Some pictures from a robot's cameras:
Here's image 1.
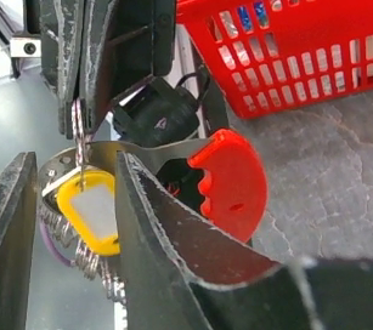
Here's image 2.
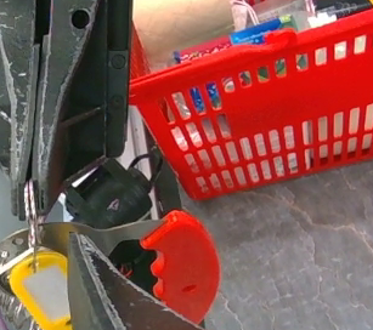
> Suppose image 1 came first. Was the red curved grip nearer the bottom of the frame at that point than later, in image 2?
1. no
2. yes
1. no
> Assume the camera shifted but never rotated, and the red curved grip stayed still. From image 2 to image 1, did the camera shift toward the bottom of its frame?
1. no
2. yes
2. yes
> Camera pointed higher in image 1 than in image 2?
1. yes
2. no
2. no
